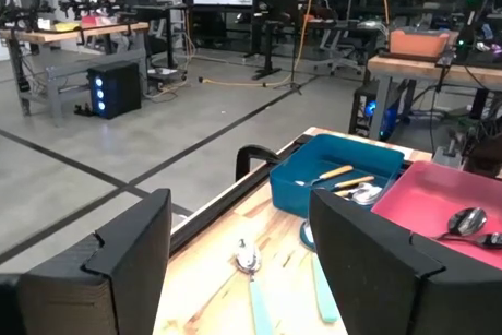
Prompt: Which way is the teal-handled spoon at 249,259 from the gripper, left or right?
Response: That's right.

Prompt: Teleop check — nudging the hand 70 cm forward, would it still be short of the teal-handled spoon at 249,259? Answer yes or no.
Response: no

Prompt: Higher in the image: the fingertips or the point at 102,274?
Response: In the image, the fingertips appear higher than the point at 102,274.

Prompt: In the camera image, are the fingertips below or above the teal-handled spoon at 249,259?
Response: In the camera image, the fingertips are above the teal-handled spoon at 249,259.

